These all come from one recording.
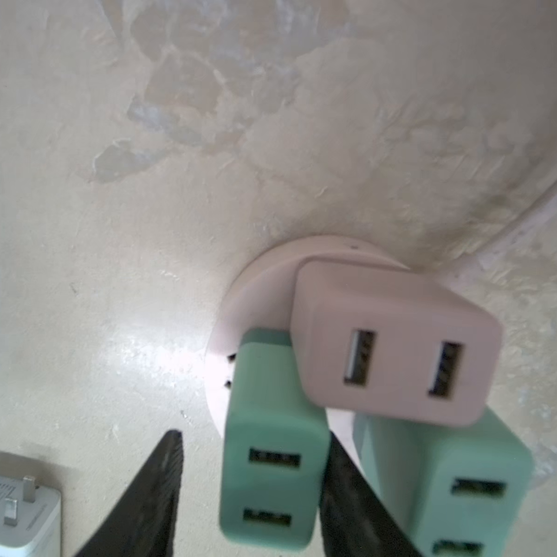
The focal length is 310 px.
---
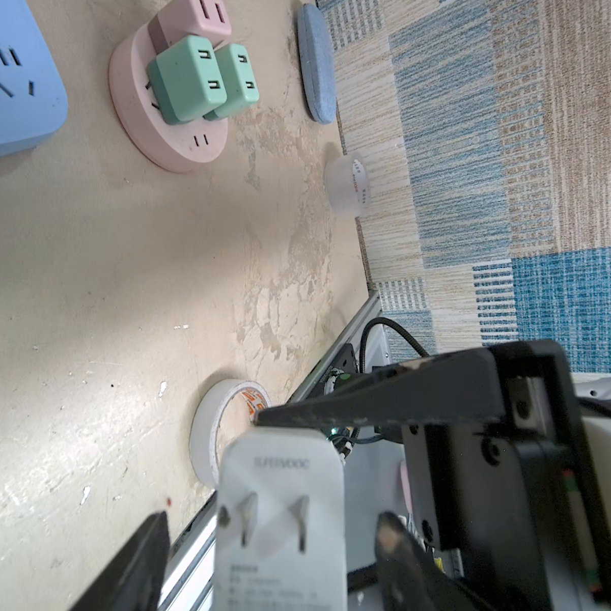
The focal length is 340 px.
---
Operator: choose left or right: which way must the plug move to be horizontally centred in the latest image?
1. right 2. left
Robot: 1
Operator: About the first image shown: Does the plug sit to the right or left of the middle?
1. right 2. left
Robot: 1
